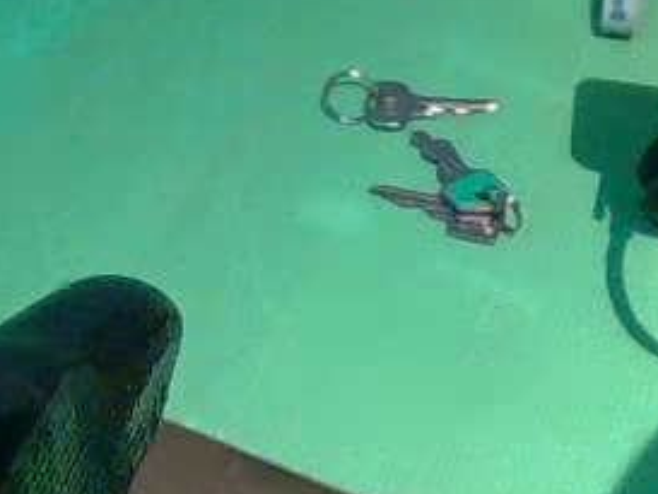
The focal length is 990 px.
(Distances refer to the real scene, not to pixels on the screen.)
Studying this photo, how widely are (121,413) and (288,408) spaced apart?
0.226 m

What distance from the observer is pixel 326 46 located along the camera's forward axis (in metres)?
0.404

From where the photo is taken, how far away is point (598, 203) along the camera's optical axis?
0.354 m

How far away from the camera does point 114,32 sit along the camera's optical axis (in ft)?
1.349

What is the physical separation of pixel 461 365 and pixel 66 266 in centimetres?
14.0

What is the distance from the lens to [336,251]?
13.57 inches

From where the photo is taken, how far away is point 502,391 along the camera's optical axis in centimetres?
31.3

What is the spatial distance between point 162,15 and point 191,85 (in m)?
0.045

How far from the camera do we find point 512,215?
1.154ft

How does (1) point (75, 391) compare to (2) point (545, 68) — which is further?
(2) point (545, 68)

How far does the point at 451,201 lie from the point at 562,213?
41 mm

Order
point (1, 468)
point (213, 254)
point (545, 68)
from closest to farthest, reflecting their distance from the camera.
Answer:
point (1, 468) → point (213, 254) → point (545, 68)

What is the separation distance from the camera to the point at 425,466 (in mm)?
299

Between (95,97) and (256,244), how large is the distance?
9.8cm

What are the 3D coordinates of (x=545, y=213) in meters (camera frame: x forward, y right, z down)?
(0.353, 0.080, -0.012)

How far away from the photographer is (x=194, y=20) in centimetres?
41.5

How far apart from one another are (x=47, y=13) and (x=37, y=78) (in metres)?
0.039

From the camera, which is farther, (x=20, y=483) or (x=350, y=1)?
(x=350, y=1)

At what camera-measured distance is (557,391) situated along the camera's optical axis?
0.312 metres

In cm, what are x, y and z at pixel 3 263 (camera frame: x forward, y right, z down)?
(34.5, -11.2, 0.6)

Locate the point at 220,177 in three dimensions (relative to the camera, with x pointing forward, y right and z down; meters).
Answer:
(0.365, -0.039, -0.025)

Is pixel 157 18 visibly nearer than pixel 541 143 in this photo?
No

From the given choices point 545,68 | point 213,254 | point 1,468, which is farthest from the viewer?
point 545,68
